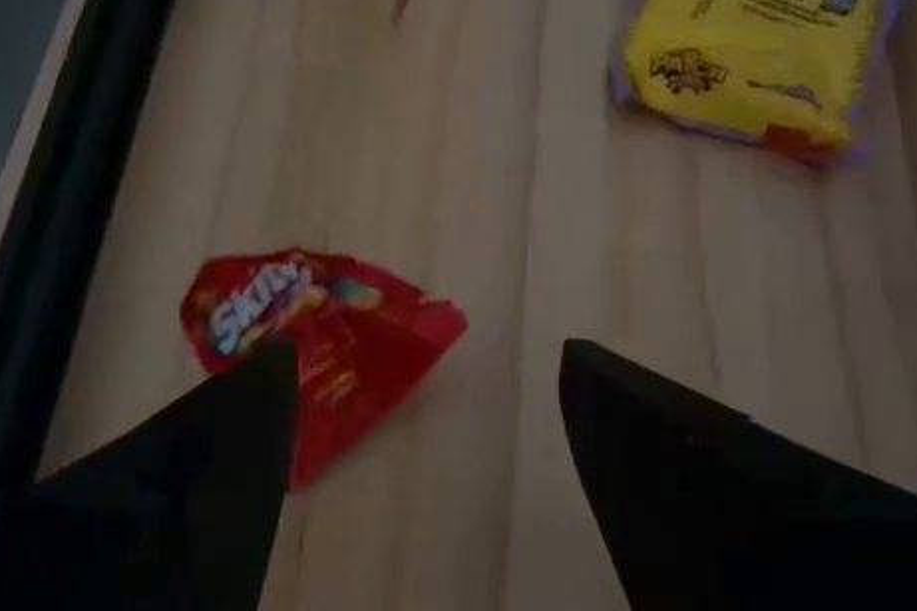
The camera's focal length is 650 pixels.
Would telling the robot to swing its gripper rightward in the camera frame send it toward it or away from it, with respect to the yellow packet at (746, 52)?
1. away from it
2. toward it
2. toward it

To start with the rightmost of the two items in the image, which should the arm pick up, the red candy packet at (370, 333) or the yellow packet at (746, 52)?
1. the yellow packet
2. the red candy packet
1. the yellow packet

